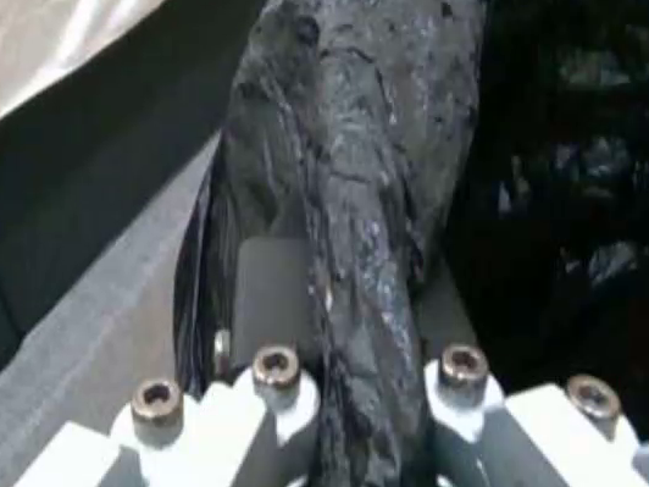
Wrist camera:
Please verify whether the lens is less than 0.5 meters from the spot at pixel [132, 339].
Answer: yep
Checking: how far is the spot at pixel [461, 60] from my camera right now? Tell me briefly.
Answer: Depth: 0.124 meters.
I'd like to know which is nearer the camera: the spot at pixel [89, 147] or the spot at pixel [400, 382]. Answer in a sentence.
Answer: That's the spot at pixel [400, 382].
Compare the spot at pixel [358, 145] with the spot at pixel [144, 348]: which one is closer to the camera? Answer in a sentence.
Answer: The spot at pixel [358, 145] sits closer.
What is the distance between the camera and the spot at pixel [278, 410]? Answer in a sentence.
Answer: The spot at pixel [278, 410] sits about 0.090 meters away.
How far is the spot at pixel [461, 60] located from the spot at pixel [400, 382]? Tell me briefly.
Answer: Just about 0.058 meters.
